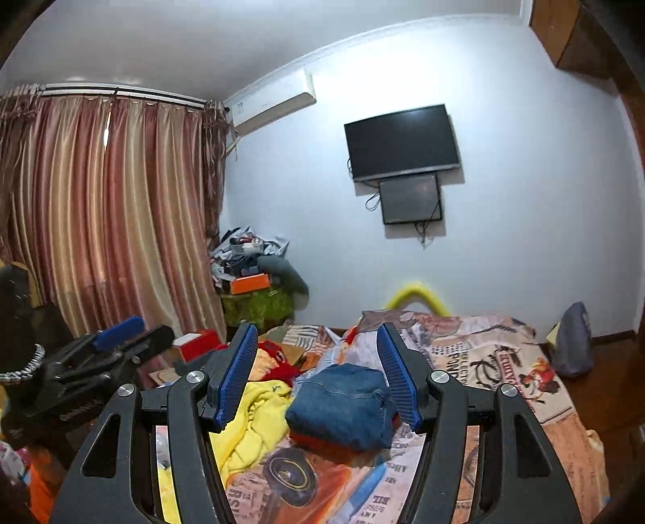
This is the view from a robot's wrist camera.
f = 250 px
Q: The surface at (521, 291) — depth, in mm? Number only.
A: 1179
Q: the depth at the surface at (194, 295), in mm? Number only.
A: 1767
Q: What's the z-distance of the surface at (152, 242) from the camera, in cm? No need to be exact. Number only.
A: 153
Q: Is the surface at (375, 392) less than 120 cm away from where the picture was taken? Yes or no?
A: Yes
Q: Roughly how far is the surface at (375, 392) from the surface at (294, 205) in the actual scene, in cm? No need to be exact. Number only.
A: 165
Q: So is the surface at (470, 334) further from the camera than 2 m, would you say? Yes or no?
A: No
